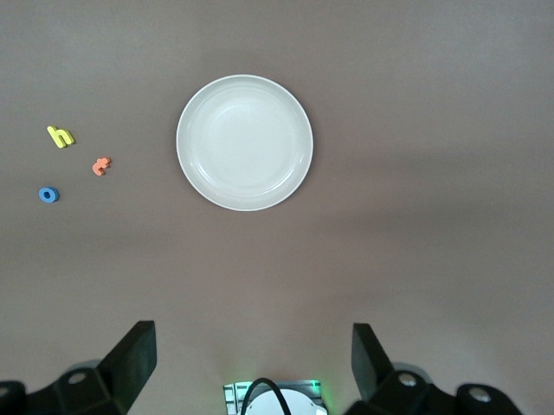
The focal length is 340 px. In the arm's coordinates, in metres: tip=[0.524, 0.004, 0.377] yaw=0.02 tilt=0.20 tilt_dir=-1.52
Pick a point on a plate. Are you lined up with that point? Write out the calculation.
Plate: at (245, 138)
Spot straight below the gripper: (267, 172)
Error right in the image ≈ -0.033 m
Error up in the image ≈ 0.052 m
Image right, in the arm's axes = (cos(yaw), sin(yaw)) = (cos(0.02), sin(0.02)) = (1.000, 0.020)
Image up, in the arm's axes = (-sin(yaw), cos(yaw)) = (-0.020, 1.000)
Move = error right * image right + error up * image up = -0.033 * (1.000, 0.020) + 0.052 * (-0.020, 1.000) = (-0.034, 0.051) m
Target = tip + move = (0.524, 0.004) + (-0.034, 0.051) = (0.490, 0.055) m
Distance to move = sqrt((-0.034)^2 + 0.051^2) = 0.061 m
Lined up (within 0.02 m)? 0.061 >= 0.02, so no
